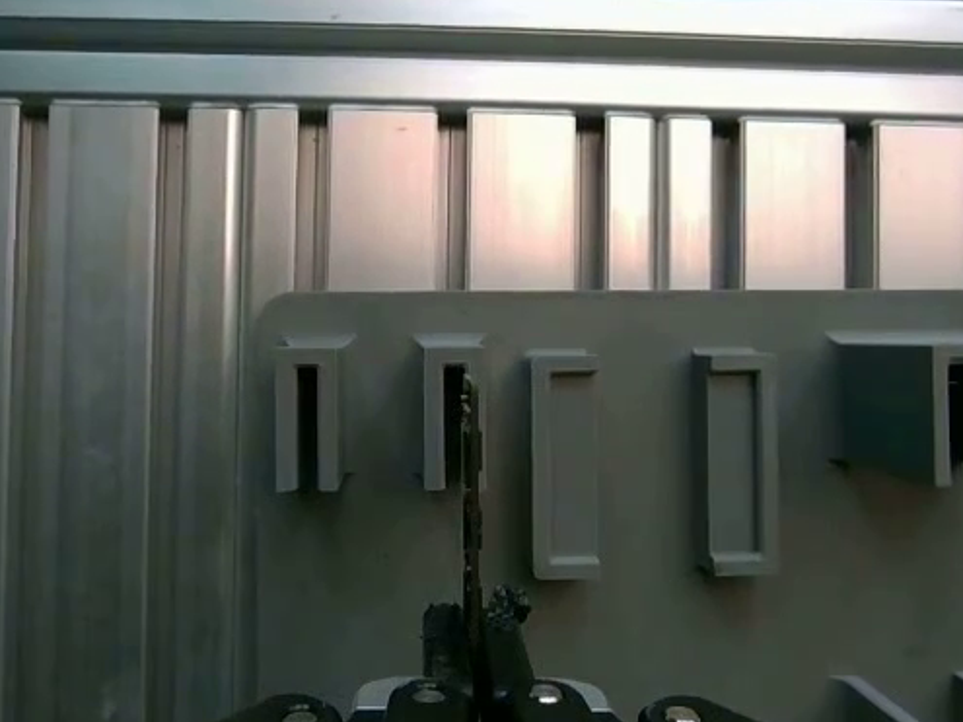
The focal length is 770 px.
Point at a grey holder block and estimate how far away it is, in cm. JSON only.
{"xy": [738, 397], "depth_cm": 20.3}
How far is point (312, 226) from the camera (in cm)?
22.0
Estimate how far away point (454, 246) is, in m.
0.220
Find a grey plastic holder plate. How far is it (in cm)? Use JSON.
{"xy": [884, 592], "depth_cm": 21.2}
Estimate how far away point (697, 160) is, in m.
0.221
